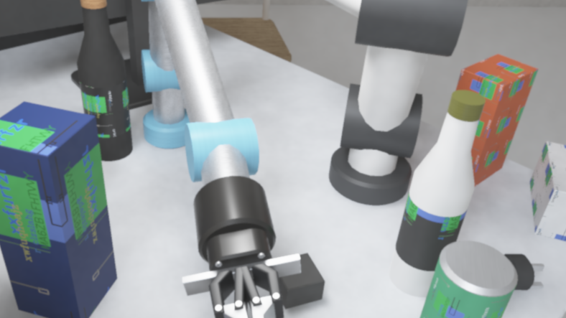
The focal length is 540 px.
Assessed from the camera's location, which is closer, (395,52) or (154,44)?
(395,52)

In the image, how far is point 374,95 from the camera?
61.3cm

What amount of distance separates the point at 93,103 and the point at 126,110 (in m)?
0.05

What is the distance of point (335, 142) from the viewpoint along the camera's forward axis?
84.7cm

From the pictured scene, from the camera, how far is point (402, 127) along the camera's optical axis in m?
0.66

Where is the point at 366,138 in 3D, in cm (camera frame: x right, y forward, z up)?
(10.6, 67.7, 2.6)

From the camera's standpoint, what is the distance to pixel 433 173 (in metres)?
0.52

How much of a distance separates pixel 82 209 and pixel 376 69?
0.33 m

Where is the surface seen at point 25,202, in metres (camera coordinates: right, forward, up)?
(-0.214, 0.448, -0.036)

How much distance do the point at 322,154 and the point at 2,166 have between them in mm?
478

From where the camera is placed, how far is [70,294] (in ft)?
1.64

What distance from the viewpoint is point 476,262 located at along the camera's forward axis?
466 millimetres

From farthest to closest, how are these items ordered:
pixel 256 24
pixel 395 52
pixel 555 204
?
pixel 256 24 > pixel 555 204 > pixel 395 52

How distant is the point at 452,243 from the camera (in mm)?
486

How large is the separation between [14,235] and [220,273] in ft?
0.65

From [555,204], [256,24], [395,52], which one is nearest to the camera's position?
[395,52]

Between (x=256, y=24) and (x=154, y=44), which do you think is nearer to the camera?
(x=154, y=44)

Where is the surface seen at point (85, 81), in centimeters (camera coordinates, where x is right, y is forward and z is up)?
(-25.4, 69.3, 10.0)

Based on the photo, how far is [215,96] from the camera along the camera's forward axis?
0.55 metres

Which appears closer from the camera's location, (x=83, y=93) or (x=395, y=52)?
(x=395, y=52)

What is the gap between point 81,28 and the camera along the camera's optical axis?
1.14m

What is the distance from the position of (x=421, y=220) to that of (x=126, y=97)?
42.6cm

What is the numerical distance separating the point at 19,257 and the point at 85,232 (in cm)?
6.3
